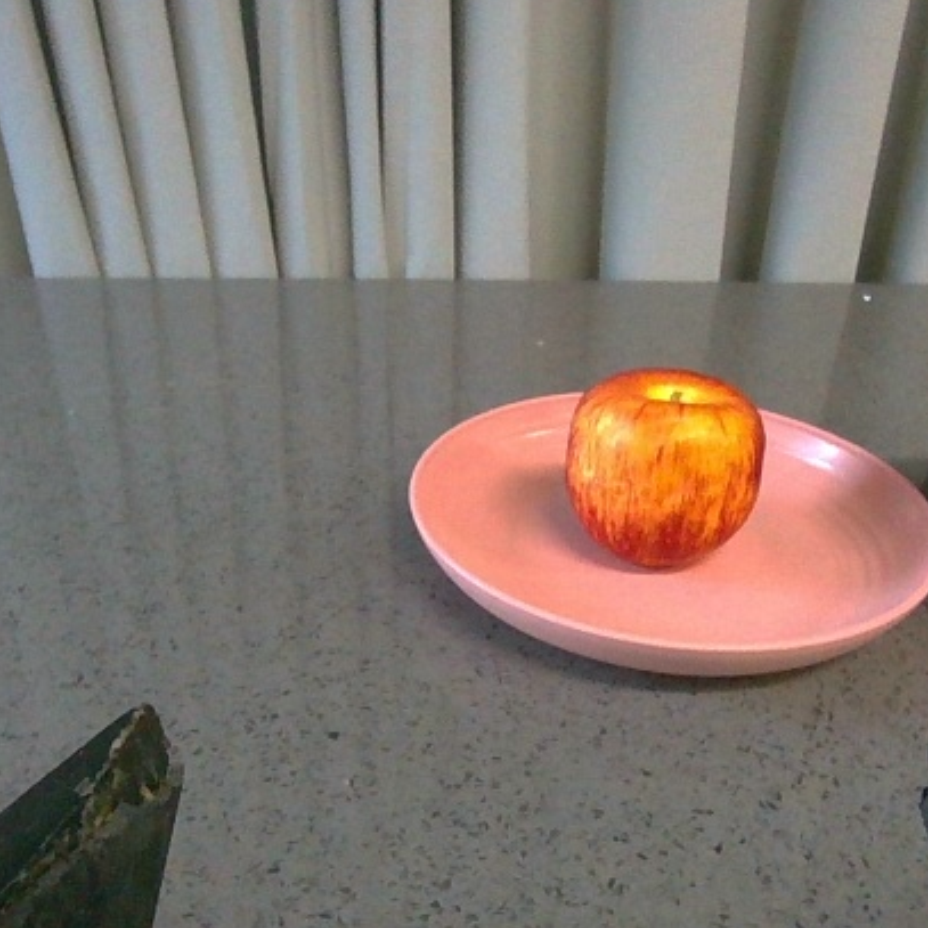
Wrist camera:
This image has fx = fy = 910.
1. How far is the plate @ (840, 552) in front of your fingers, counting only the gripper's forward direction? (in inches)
Close to 8.6 in.
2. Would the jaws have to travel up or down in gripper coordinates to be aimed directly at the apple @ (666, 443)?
In the tool frame, pointing straight at the apple @ (666, 443) requires the gripper to move down.
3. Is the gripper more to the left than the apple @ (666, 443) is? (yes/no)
Yes
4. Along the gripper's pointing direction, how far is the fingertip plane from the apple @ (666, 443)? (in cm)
19.8 cm in the pointing direction.
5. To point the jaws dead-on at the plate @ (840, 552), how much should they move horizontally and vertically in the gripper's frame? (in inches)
The gripper should go 5.6 in right and 4.5 in down.
